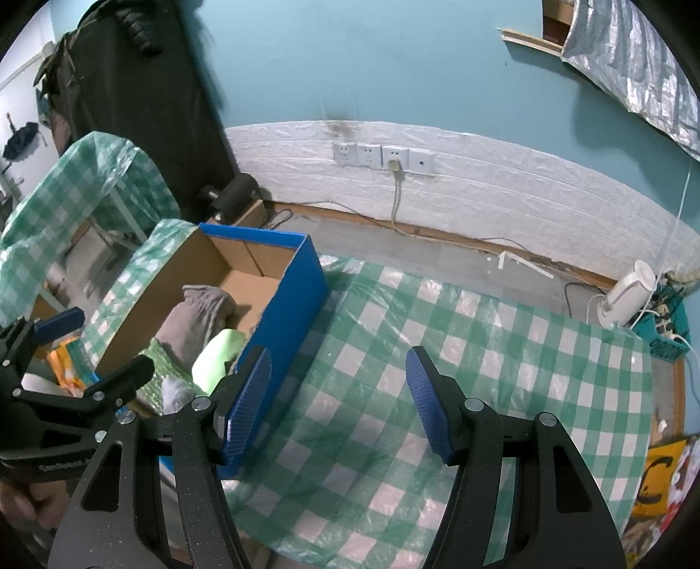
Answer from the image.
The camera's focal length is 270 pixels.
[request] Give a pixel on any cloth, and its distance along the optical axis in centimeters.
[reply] (394, 394), 30.0 centimetres
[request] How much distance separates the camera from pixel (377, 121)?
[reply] Around 68.0 centimetres.
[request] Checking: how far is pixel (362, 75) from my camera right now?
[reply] Roughly 57.6 centimetres.
